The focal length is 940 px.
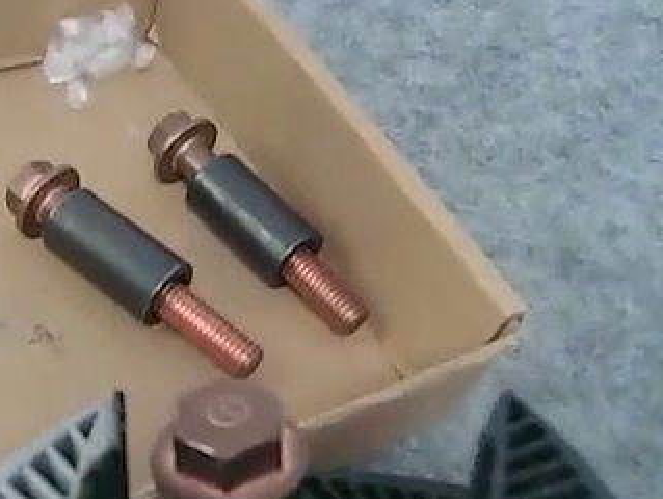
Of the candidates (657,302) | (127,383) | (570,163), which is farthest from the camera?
(570,163)

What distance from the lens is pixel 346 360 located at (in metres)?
0.234

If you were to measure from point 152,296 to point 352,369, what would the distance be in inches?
2.10

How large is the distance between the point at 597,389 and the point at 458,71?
12.5 cm

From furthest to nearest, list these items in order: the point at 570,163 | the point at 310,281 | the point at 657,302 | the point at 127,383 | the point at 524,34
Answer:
the point at 524,34
the point at 570,163
the point at 657,302
the point at 310,281
the point at 127,383

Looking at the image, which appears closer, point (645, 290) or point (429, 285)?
point (429, 285)

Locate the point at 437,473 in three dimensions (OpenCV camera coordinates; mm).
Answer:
(25, 52, 220)

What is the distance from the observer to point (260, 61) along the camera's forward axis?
257 mm

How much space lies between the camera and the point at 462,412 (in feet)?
0.766

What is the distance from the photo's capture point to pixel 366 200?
23.7 centimetres

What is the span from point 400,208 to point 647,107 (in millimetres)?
145

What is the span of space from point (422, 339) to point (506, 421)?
0.363 feet

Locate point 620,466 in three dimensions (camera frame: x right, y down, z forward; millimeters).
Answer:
(70, 53, 234)

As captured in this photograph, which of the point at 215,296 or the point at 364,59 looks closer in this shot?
the point at 215,296

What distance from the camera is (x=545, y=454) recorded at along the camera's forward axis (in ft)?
0.366

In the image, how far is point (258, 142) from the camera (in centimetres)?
26.7

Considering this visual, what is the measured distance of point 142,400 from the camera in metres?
0.212

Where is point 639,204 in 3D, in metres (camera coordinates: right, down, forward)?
(0.093, -0.013, 0.301)

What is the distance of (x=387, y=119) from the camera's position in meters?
0.301

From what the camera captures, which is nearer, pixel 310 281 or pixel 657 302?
pixel 310 281

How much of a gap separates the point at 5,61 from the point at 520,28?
7.11 inches

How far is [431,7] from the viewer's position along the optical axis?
0.345 meters

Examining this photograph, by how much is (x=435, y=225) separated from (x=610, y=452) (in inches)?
2.87
